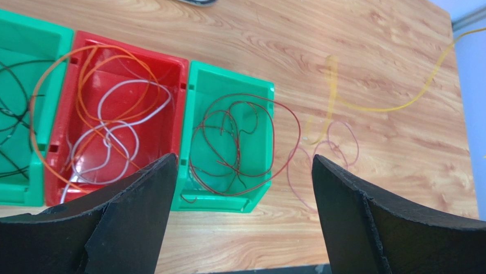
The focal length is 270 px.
The green plastic bin near x=20, y=38, relative to the gripper: left side or right side? Tell me briefly.
=> From what I can see, left.
If the gripper moves 30 cm in the direction it points, is it still short of the green plastic bin near x=20, y=38, or not?
=> no
